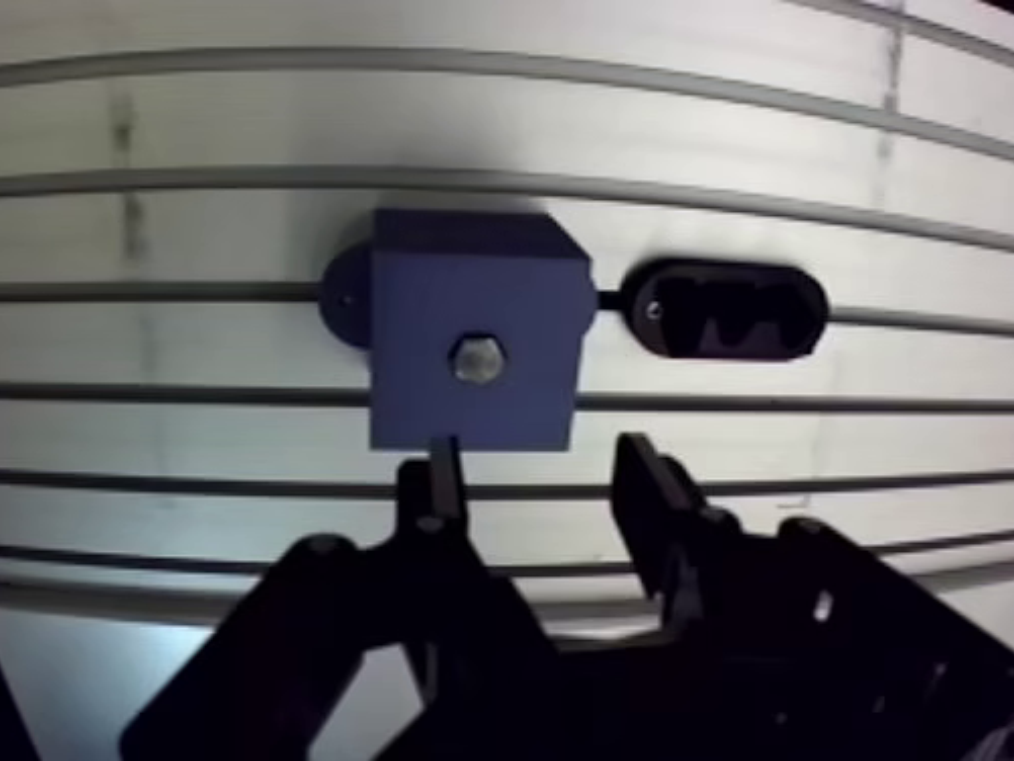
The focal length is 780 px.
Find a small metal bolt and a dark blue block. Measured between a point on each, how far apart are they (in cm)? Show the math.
Small metal bolt: at (476, 357), depth: about 26.9 cm
Dark blue block: at (476, 274), depth: about 25.8 cm
Difference in the image plane: about 2.7 cm
Depth difference = 26.9 - 25.8 = 1.1 cm
Distance = sqrt(difference in the image plane^2 + depth difference^2) = sqrt(2.7^2 + 1.1^2) = 2.9 cm
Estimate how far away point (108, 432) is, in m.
0.358
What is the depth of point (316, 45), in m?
0.287
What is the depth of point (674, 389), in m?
0.356
